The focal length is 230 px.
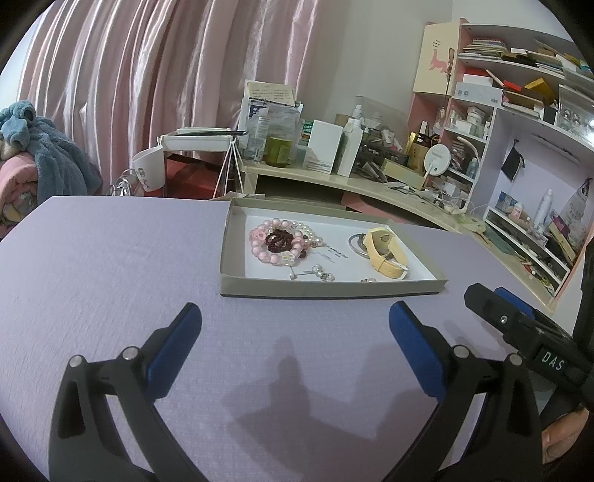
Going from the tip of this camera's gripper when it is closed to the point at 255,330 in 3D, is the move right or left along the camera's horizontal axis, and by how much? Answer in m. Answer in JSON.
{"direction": "left", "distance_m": 0.035}

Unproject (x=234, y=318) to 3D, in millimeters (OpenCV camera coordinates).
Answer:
(-54, 67, 188)

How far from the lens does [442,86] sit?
0.790 m

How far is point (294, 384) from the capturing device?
14.5 cm

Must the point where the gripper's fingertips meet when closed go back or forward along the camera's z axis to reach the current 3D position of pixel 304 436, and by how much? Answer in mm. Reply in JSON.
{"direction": "back", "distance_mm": 21}

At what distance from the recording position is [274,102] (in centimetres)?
71.8

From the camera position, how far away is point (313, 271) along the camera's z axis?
0.880 feet

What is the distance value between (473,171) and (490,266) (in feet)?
1.907

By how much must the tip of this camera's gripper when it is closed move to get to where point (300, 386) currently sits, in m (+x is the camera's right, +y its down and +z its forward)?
(0.003, 0.072, 0.015)

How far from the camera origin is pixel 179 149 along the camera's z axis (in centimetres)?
53.0

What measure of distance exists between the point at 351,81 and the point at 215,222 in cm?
106.0

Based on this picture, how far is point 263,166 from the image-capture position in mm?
678

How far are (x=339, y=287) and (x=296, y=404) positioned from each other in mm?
124

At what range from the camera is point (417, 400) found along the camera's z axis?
0.139 meters

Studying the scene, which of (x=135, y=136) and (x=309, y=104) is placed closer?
(x=135, y=136)

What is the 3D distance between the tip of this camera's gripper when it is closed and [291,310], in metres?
0.087

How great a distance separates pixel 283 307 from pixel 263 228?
0.435 ft

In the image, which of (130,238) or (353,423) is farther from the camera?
(130,238)

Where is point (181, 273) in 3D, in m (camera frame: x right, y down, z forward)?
(-0.121, 0.032, 0.219)

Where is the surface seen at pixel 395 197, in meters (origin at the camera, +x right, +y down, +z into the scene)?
(0.364, -0.163, 0.766)

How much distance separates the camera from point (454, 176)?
885 mm

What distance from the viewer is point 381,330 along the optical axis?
0.680 ft

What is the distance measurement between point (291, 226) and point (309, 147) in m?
0.545

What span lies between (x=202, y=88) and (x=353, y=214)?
807 mm

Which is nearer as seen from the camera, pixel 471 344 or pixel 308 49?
pixel 471 344

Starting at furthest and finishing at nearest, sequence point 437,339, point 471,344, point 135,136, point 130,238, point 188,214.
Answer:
point 135,136 > point 188,214 > point 130,238 > point 471,344 > point 437,339

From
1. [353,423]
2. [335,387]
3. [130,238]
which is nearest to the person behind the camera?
[353,423]
